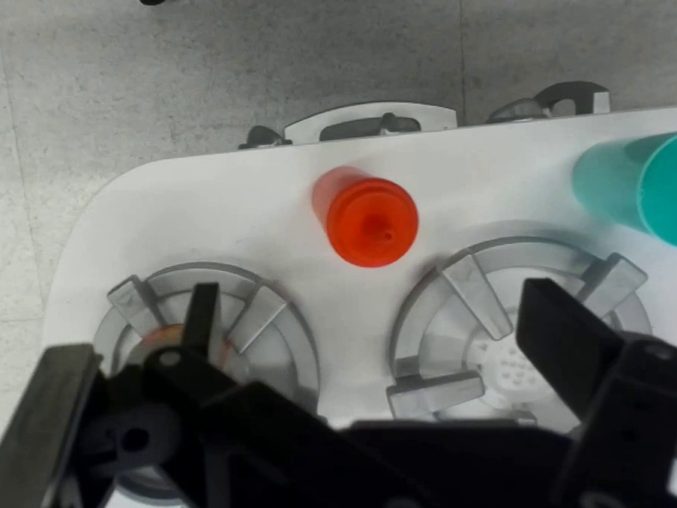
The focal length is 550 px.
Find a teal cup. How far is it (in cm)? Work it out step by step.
Location: (665, 182)
Edges: (662, 134), (662, 239)
Apparent size = 239 - 134 = 105 px
True size ~ 4.3 cm
Depth = focal length * true size / apparent size = 550 * 4.3 / 105 = 22.5 cm
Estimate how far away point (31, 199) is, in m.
0.806
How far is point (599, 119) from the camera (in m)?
0.278
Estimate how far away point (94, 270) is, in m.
0.321
